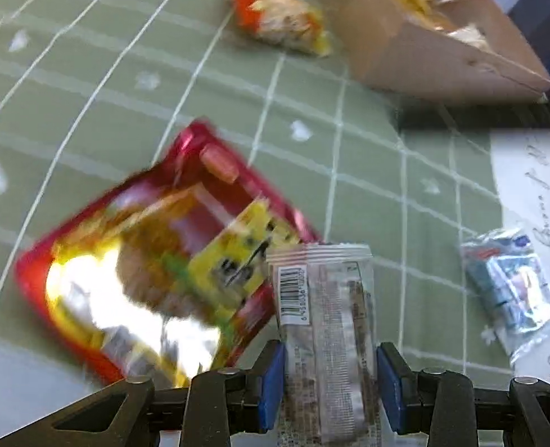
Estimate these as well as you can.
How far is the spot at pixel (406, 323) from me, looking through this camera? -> 21 cm
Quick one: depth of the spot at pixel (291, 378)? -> 13 cm
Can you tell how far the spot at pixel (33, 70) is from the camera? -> 21 cm
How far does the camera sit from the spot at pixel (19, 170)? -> 18 cm
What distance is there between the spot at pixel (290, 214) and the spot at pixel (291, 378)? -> 10 cm
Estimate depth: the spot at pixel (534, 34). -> 234 cm
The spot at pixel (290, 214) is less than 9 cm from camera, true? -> no
